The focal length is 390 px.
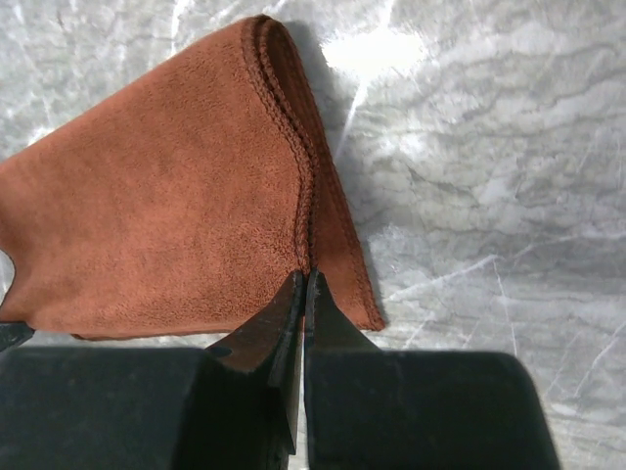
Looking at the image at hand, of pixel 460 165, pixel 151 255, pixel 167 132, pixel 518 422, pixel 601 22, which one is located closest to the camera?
pixel 518 422

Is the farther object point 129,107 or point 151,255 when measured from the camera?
point 151,255

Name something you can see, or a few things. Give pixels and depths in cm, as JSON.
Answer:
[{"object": "towel", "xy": [166, 196], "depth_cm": 22.2}]

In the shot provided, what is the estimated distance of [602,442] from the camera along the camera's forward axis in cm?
17.5

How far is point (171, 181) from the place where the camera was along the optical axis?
0.216 meters

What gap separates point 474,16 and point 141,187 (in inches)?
7.65

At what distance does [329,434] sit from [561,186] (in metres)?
0.154

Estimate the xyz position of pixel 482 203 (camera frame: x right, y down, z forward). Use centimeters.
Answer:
(6.8, -1.3, 16.2)

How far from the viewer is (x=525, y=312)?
0.557ft

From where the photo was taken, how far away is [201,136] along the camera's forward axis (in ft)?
0.644

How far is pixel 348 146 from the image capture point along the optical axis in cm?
17.9

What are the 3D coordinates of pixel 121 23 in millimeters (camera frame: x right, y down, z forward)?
(-110, -116, 211)

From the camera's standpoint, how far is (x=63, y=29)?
9.08 inches

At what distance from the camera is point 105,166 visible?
0.237 metres

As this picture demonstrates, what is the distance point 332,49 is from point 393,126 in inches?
1.70

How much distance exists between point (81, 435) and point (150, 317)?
0.780 ft

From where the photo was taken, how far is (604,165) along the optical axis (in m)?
0.139
